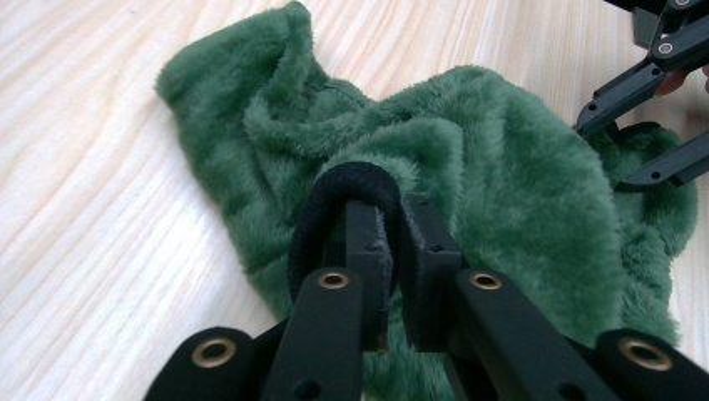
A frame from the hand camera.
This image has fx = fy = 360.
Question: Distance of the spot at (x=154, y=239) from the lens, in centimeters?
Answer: Approximately 14.4 centimeters.

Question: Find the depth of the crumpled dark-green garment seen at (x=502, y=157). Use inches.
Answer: 5.4 inches.

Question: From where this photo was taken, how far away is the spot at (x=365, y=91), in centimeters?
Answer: It's about 20.0 centimeters away.

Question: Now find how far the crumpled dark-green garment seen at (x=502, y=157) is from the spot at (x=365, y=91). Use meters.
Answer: 0.092 meters or so.

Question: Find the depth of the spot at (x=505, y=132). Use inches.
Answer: About 5.5 inches.

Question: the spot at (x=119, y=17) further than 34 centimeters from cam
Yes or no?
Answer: No.

